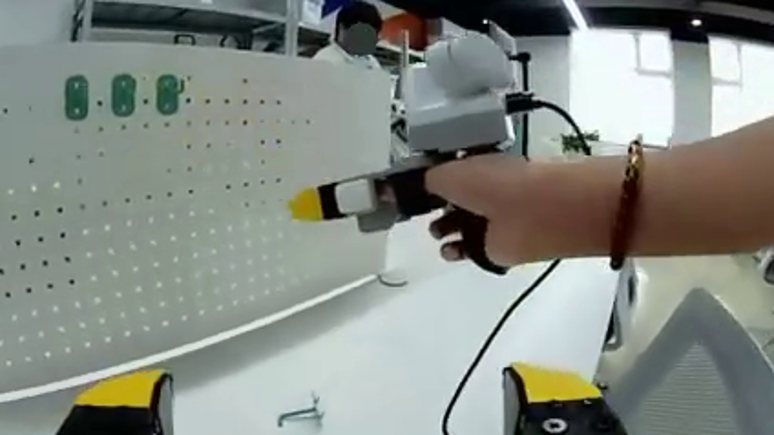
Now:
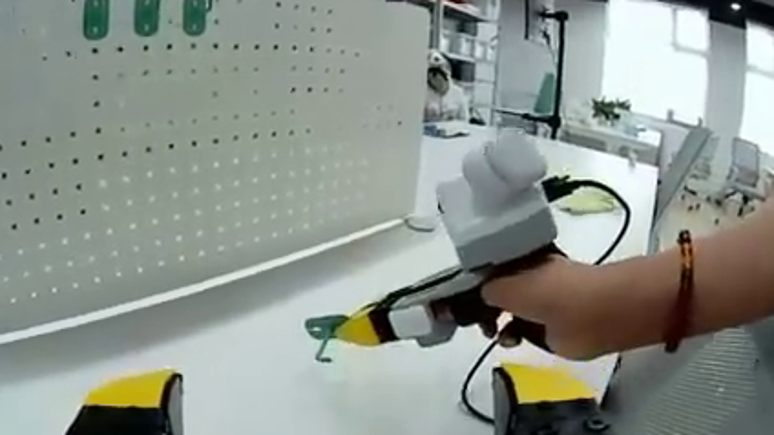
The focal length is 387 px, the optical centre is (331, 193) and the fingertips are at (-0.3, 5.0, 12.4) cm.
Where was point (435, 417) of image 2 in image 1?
out of view
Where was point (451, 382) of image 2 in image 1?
[434, 423]
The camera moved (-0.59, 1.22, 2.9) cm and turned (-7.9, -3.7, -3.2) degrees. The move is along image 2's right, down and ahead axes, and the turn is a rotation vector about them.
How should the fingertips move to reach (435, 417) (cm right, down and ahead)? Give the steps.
In image 1: out of view, so can't triangulate
Estimated depth ≈ 27.3 cm
Right of the camera ≈ 8.6 cm
Down from the camera ≈ 18.5 cm
Offset = (right, down, depth) − fingertips = (8.6, 18.5, 27.3) − (-0.3, 5.0, 12.4) = (8.9, 13.5, 14.9) cm
Between the fingers? no
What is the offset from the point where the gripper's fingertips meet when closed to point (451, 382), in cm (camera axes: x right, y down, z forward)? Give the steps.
In image 1: (434, 423)
Lens distortion: too large to triangulate
Estimated depth ≈ 31.1 cm
Right of the camera ≈ 11.0 cm
Down from the camera ≈ 17.3 cm
Offset = (right, down, depth) − fingertips = (11.0, 17.3, 31.1) − (-0.3, 5.0, 12.4) = (11.3, 12.3, 18.7) cm
Between the fingers? no
